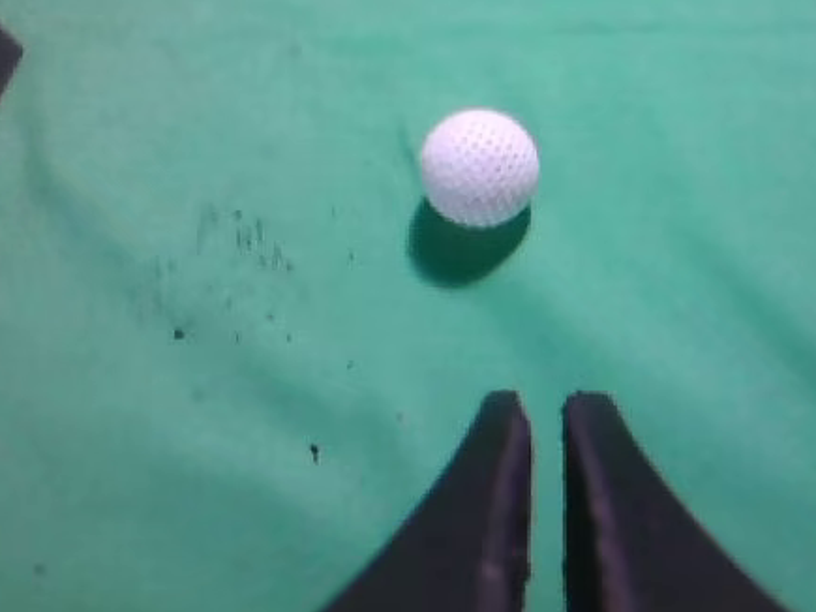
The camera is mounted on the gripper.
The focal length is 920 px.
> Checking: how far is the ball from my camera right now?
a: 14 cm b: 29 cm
b
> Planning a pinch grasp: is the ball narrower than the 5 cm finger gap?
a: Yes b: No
a
